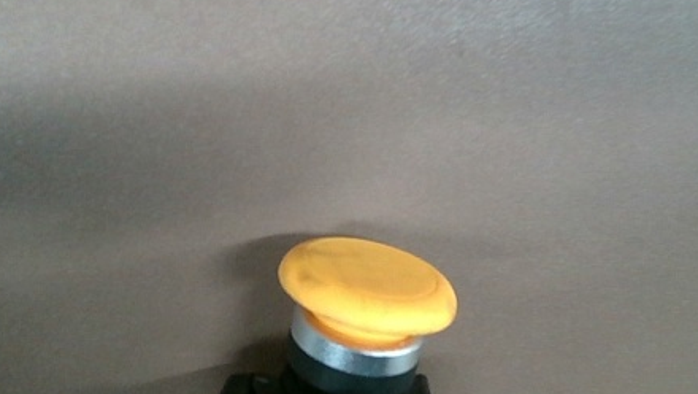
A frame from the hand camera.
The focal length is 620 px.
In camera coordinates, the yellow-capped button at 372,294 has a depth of 5.0 in.
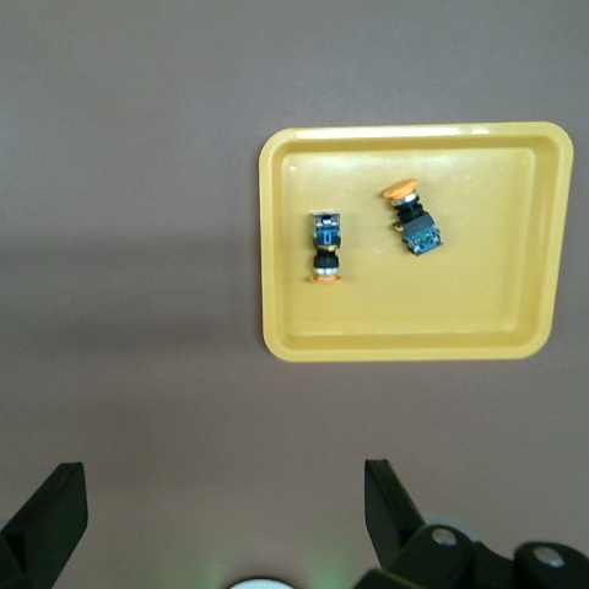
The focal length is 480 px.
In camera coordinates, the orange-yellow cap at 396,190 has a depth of 19.9 in.
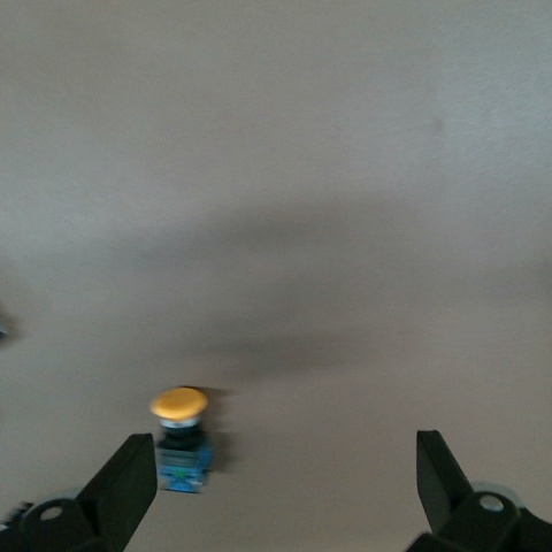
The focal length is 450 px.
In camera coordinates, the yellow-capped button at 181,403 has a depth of 13.7 in.
